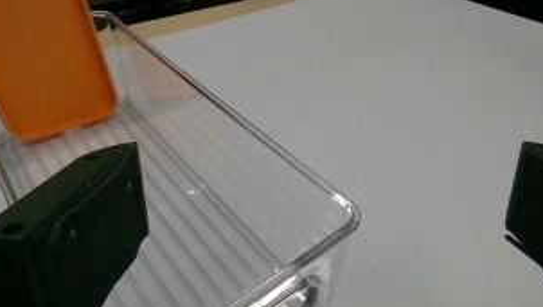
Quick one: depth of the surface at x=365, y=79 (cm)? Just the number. 37.9
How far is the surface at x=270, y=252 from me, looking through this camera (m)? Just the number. 0.216
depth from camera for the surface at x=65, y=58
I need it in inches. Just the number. 11.2
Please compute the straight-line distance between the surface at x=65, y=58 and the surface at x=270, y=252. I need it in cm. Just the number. 20.0
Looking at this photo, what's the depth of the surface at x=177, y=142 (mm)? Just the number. 292
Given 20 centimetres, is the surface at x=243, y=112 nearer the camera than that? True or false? false
